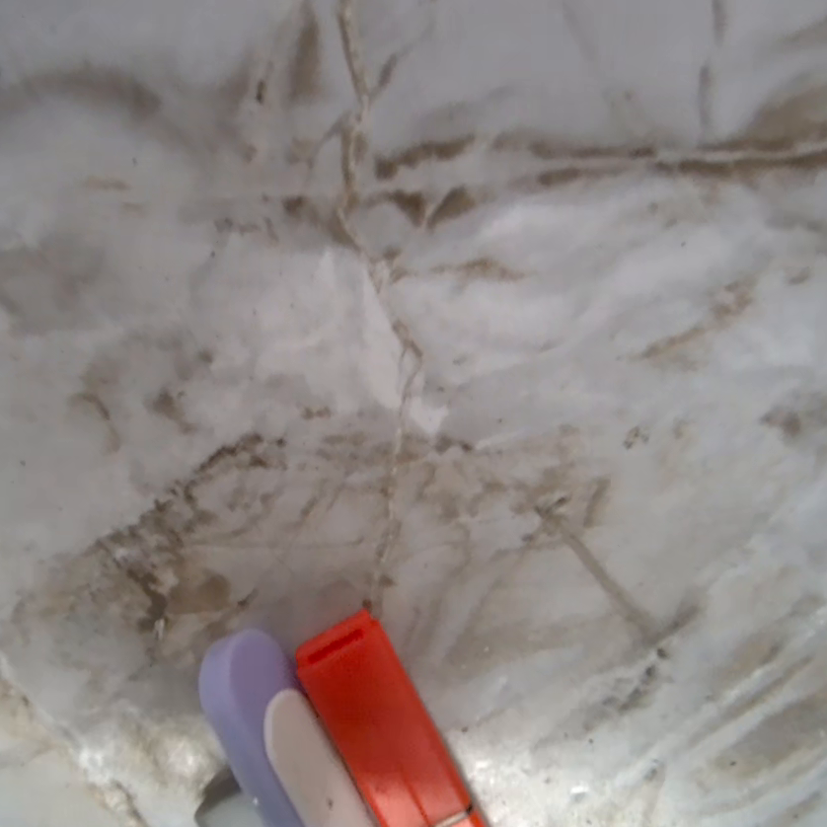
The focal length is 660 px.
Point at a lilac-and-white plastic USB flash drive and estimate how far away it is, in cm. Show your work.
Location: (285, 765)
Opposite edges: (262, 820), (347, 774)
Span in the image = √((347 - 262)² + (820 - 774)²) = 97 px
Actual span ≈ 1.7 cm
Distance = focal length × actual span / span in the image = 660 × 1.7 / 97 = 11.6 cm
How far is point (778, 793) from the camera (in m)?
0.126
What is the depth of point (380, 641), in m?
0.118
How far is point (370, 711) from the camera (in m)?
0.118
